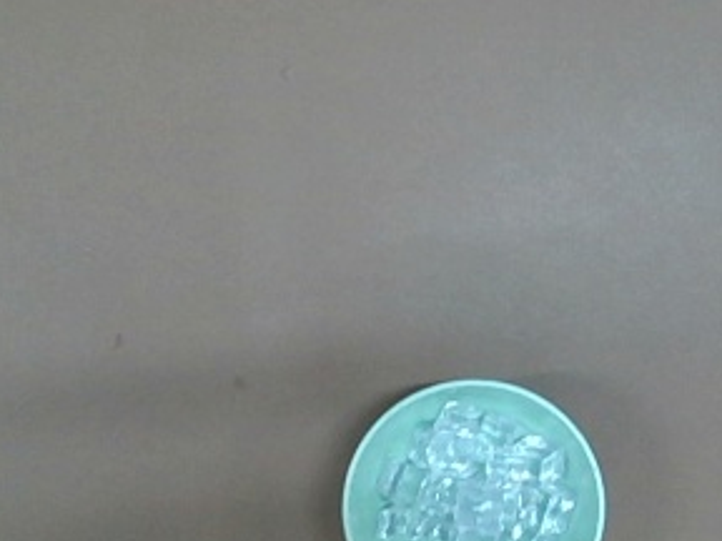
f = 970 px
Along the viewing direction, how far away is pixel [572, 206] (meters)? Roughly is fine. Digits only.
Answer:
0.53
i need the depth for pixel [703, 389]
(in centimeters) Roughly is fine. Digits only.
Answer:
52
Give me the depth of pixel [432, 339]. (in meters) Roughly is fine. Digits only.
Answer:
0.54
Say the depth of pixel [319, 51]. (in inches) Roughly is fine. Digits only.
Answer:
22
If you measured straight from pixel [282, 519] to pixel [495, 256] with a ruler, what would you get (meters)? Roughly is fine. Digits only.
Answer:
0.19
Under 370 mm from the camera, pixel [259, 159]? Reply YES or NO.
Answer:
NO
